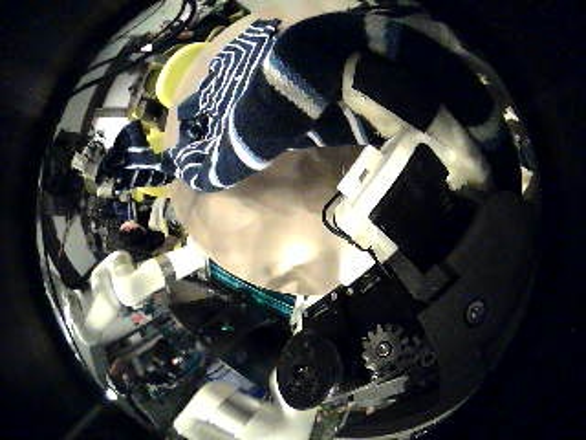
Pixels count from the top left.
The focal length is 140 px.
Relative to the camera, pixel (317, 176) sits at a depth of 19 cm.
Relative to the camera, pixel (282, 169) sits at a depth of 21 cm.
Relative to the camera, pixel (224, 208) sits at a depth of 27 cm.
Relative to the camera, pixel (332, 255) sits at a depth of 20 cm.
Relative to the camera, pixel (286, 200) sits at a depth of 21 cm.
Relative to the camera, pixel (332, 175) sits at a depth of 18 cm.
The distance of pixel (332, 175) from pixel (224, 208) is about 22 cm.
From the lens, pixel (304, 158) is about 19 cm away.
